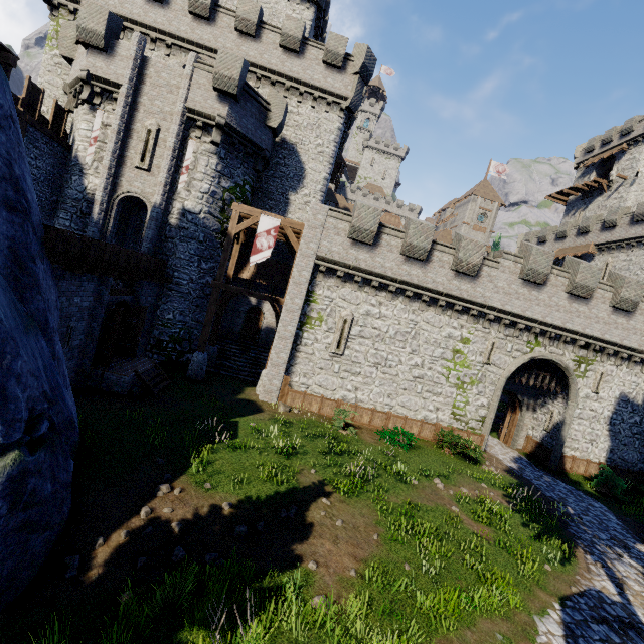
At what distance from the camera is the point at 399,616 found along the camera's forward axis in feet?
21.7

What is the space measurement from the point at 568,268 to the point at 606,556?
14.2 m

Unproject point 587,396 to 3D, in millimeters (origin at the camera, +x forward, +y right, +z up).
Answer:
(19797, 16301, -4609)

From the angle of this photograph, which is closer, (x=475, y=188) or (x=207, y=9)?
(x=207, y=9)

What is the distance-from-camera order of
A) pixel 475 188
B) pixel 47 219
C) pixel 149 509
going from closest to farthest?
1. pixel 149 509
2. pixel 47 219
3. pixel 475 188

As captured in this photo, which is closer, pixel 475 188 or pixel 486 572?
pixel 486 572

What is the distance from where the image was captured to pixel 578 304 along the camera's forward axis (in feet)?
61.3

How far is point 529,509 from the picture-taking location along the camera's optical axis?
13.5 metres

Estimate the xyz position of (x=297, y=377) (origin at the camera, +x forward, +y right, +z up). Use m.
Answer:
(17.83, -1.36, -3.09)

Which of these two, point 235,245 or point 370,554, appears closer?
point 370,554

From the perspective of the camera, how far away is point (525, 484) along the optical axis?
1617 cm

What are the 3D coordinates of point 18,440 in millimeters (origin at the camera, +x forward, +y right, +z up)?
(5547, -5226, -2037)

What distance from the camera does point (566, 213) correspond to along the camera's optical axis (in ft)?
158

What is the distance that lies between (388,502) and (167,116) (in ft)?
71.7

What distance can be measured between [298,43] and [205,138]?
10002 millimetres

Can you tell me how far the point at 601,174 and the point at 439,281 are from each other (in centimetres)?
4627

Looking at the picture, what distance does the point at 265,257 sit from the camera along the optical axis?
57.2 feet

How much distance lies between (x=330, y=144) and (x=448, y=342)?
52.3 ft

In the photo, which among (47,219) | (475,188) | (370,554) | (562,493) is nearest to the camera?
(370,554)

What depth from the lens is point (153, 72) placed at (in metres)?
17.7

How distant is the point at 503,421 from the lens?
23891 mm

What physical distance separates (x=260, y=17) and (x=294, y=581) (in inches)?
1173

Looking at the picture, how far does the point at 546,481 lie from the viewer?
1742 centimetres
